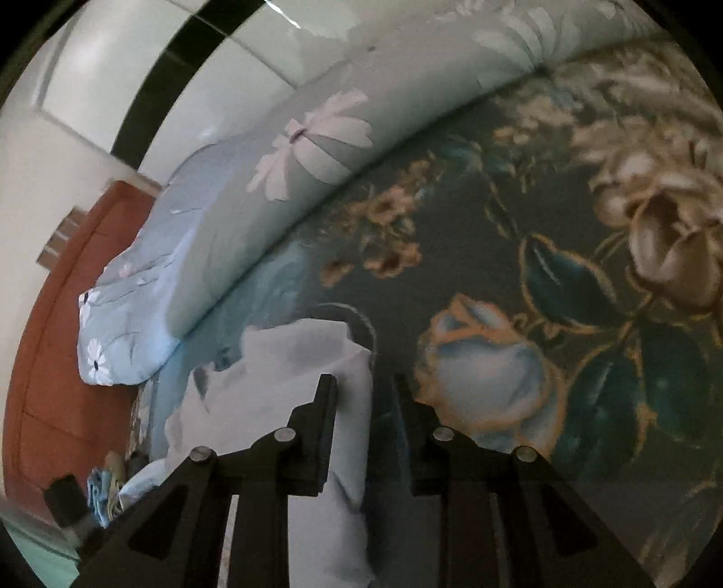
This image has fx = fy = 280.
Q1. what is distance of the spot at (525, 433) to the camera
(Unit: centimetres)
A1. Estimated at 9 centimetres.

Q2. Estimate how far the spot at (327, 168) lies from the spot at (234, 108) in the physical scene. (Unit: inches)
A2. Roughly 56 inches.

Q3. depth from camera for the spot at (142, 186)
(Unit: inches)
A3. Estimated at 47 inches.

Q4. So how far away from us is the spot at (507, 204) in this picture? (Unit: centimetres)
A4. The spot at (507, 204) sits about 14 centimetres away.

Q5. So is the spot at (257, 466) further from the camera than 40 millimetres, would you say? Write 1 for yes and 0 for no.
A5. 1

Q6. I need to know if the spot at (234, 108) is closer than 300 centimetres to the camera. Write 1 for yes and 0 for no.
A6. 1

